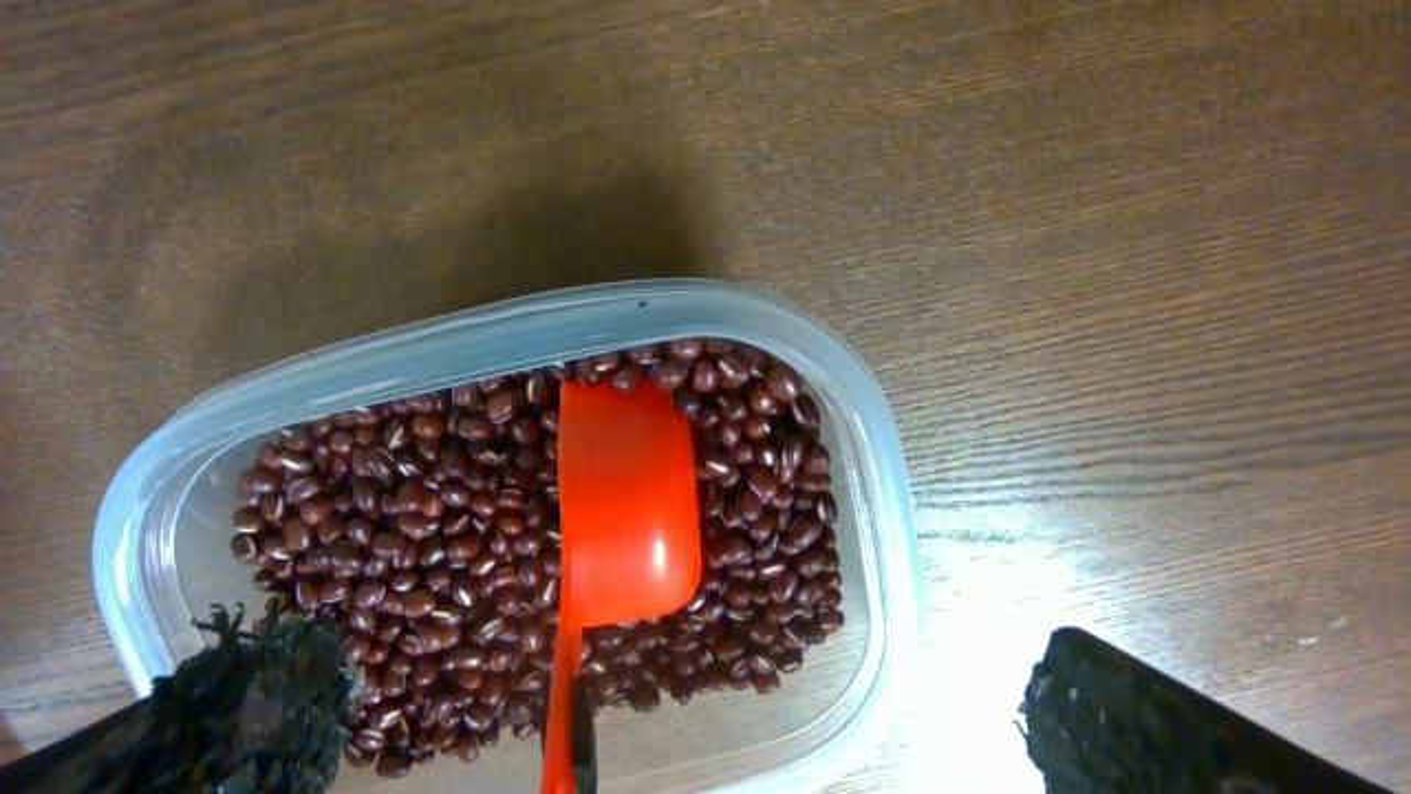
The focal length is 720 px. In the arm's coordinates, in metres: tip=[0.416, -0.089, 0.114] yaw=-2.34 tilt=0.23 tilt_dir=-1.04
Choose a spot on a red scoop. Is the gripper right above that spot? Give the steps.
Red scoop: at (629, 519)
Where the gripper would land: (683, 503)
Offset right in the picture ≈ -0.011 m
Offset up in the picture ≈ -0.001 m
Picture right, in the arm's axes = (cos(yaw), sin(yaw)) = (cos(-2.34), sin(-2.34)) = (-0.696, -0.718)
Picture up, in the arm's axes = (-sin(yaw), cos(yaw)) = (0.718, -0.696)
Move = offset right × picture right + offset up × picture up = -0.011 × (-0.696, -0.718) + (-0.001) × (0.718, -0.696) = (0.007, 0.009) m
Goal = tip + move = (0.416, -0.089) + (0.007, 0.009) = (0.423, -0.080) m
Distance to move = √(0.007² + 0.009²) = 0.011 m
Lined up (within 0.02 m)? 0.011 < 0.02, so yes
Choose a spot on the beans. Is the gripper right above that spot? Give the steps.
Beans: at (419, 550)
Where the gripper would land: (683, 503)
Offset right in the picture ≈ -0.061 m
Offset up in the picture ≈ -0.016 m
Picture right, in the arm's axes = (cos(yaw), sin(yaw)) = (cos(-2.34), sin(-2.34)) = (-0.696, -0.718)
Picture up, in the arm's axes = (-sin(yaw), cos(yaw)) = (0.718, -0.696)
Move = offset right × picture right + offset up × picture up = -0.061 × (-0.696, -0.718) + (-0.016) × (0.718, -0.696) = (0.031, 0.055) m
Goal = tip + move = (0.416, -0.089) + (0.031, 0.055) = (0.447, -0.034) m
Distance to move = √(0.031² + 0.055²) = 0.063 m
Lined up (within 0.02 m)? 0.063 ≥ 0.02, so no
